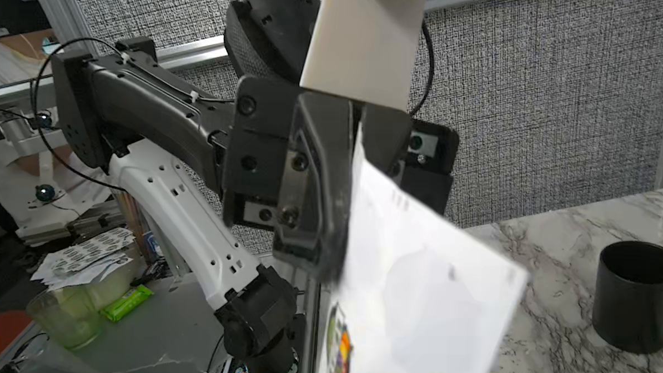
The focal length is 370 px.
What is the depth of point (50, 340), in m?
0.719
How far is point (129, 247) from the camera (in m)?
0.808
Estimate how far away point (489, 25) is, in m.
0.666
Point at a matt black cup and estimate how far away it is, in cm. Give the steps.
Position in the image: (639, 270)
Edges: (625, 350), (646, 242)
Size in pixels = √((646 - 625)² + (350 - 242)²) = 110 px
Actual size ≈ 12.7 cm
Distance from the camera = focal length · actual size / size in pixels = 370 · 12.7 / 110 = 42.7 cm
